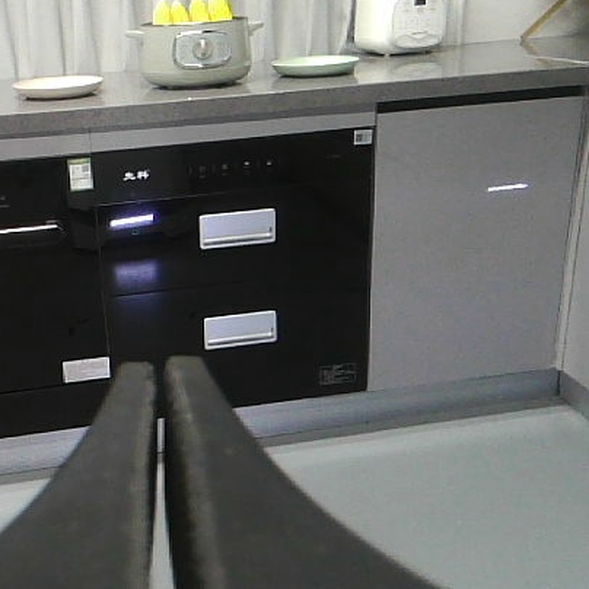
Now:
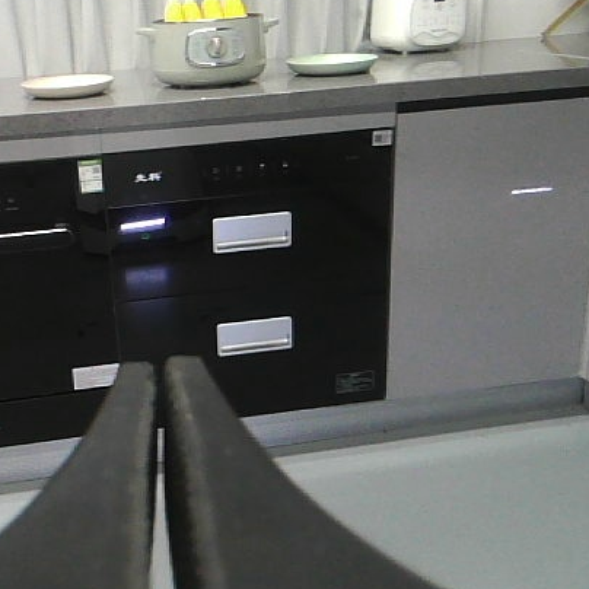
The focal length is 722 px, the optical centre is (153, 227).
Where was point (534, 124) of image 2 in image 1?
[509, 123]
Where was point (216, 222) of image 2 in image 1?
[202, 219]
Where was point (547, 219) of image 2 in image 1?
[523, 215]
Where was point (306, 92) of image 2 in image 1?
[290, 93]
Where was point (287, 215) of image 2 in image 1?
[271, 211]
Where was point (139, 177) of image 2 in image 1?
[127, 175]
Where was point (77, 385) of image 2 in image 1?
[67, 378]
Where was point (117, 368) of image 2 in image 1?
[107, 362]
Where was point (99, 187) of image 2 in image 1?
[89, 185]
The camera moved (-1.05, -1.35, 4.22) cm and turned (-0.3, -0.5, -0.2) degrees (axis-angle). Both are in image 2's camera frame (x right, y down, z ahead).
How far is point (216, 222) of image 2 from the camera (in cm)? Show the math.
Same point in image 1: (202, 219)
Lens distortion: small
Without the rotation = (202, 219) rotated by (0.3, 0.5, 0.2) degrees = (208, 215)
Disparity in x = 208 - 216 = -8 px, too small to triangulate
Depth ≈ 144.9 cm
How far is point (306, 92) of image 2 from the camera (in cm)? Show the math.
Same point in image 1: (290, 93)
Lens distortion: small
Without the rotation = (290, 93) rotated by (0.3, 0.5, 0.2) degrees = (297, 89)
Disparity in x = 297 - 306 = -9 px, too small to triangulate
Depth ≈ 138.1 cm
